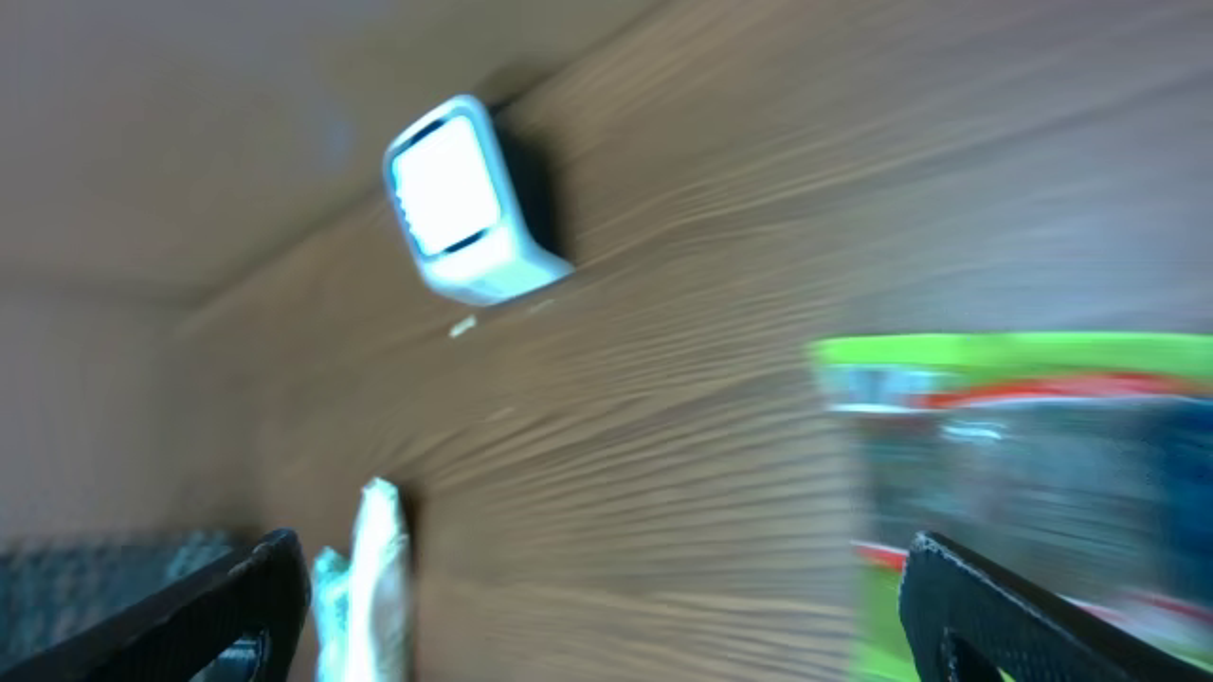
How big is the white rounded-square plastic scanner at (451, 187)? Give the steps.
Physical size ~ 14.0 cm
Endpoints: (416, 121), (511, 298)
Size in the image = sqrt((511 - 416)**2 + (298 - 121)**2) = 201 px
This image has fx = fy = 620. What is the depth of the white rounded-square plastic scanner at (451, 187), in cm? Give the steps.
Depth = focal length * physical size / size in the image = 620 * 14.0 / 201 = 43.2 cm
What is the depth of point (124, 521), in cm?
94.6
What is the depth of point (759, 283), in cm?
35.2
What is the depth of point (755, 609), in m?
0.336
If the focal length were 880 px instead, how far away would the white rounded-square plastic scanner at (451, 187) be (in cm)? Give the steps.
Depth = focal length * physical size / size in the image = 880 * 14.0 / 201 = 61.3 cm
